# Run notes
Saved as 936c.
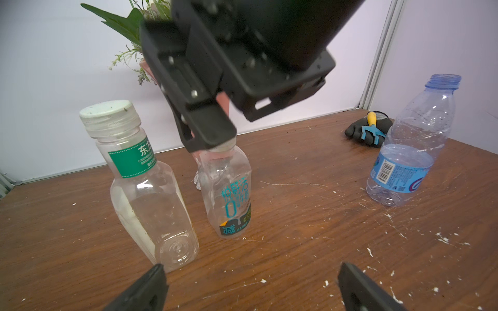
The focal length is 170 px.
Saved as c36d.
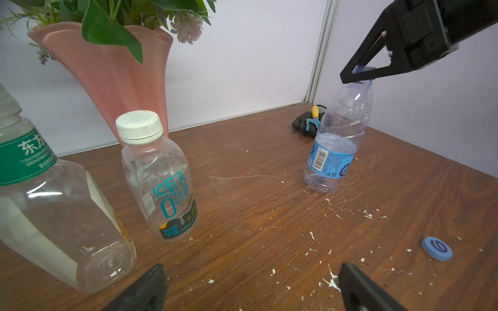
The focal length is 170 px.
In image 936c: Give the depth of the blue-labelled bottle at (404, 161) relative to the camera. around 263 mm
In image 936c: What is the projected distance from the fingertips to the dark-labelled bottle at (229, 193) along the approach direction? around 132 mm
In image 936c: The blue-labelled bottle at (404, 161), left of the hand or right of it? right
